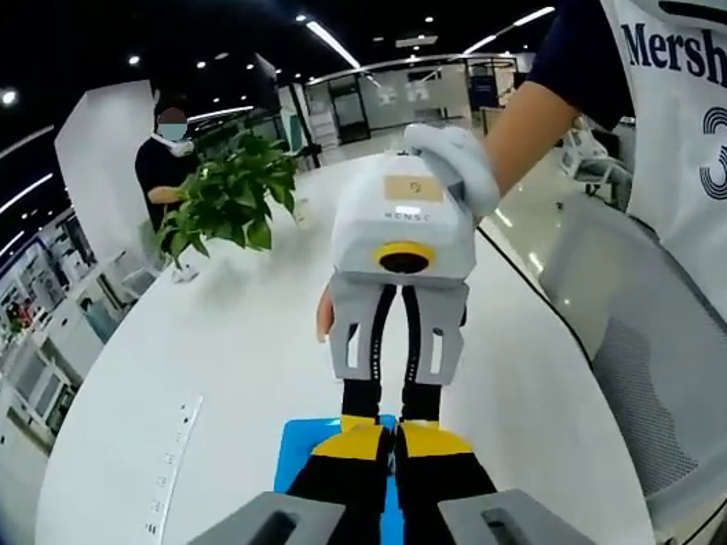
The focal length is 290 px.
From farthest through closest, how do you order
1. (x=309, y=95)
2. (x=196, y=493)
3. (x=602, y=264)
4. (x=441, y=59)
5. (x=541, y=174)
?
(x=309, y=95) > (x=441, y=59) > (x=541, y=174) > (x=602, y=264) > (x=196, y=493)

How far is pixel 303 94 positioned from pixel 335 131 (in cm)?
124.1

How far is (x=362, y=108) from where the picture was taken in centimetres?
585.5

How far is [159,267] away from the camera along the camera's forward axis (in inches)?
78.09

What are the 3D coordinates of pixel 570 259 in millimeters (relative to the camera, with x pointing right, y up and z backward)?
(325, 27, -375)

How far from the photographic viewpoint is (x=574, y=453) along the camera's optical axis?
194mm

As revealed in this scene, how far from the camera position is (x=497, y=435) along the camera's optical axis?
24.7 cm

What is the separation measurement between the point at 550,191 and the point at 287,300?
3303mm

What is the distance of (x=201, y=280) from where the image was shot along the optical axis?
78.7 cm

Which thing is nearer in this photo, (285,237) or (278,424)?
(278,424)

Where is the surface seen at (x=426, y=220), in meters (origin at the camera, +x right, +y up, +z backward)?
(0.026, 0.022, -0.120)

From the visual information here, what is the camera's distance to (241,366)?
438 millimetres

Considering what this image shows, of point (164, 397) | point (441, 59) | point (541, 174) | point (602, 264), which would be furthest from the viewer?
point (441, 59)

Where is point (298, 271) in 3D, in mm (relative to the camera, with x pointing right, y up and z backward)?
(-150, 3, -657)

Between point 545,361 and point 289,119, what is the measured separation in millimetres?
1847

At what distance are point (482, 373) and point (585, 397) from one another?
0.451 ft

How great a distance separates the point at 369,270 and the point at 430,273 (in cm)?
3.0

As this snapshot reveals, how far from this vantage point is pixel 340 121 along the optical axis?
6060mm

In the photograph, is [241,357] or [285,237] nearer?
[241,357]

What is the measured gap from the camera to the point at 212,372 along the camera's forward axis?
1.447 ft

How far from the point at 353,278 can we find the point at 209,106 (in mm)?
5952

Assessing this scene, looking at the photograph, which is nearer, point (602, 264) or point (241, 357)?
point (602, 264)

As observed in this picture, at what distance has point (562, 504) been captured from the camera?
0.513ft
